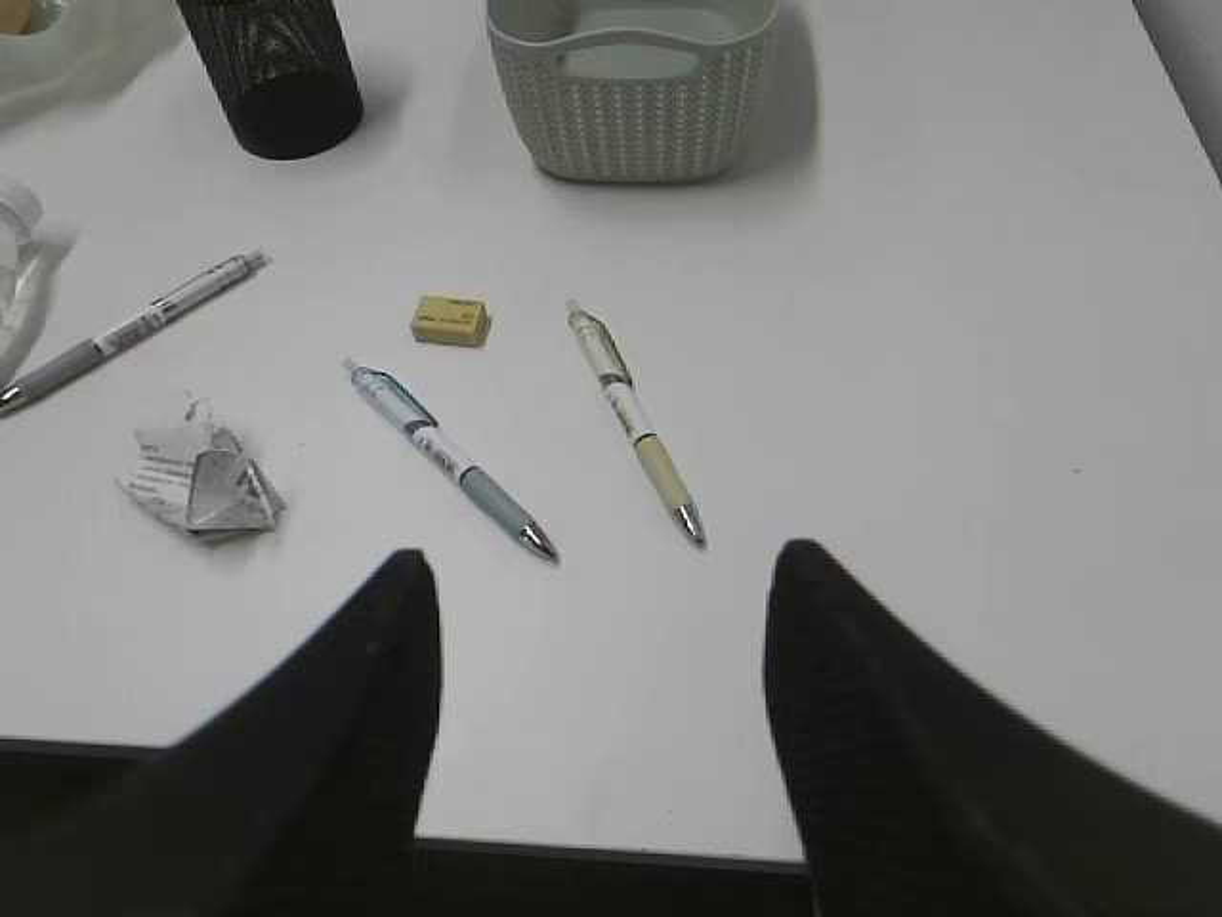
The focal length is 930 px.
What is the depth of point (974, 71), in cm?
56.4
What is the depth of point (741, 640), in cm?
35.2
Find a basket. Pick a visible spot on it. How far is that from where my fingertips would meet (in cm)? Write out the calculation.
Where the fingertips would meet: pixel (606, 620), depth ≈ 12.1 cm
Basket: pixel (631, 85), depth ≈ 45.0 cm
Forward = object depth − fingertip depth = 45.0 − 12.1 = 32.9 cm
Right of the fingertips ≈ 0.9 cm
Down from the fingertips ≈ -18.7 cm
Distance = √(forward² + right² + down²) = √(32.9² + 0.9² + (-18.7)²) = 37.9 cm
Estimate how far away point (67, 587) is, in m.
0.379
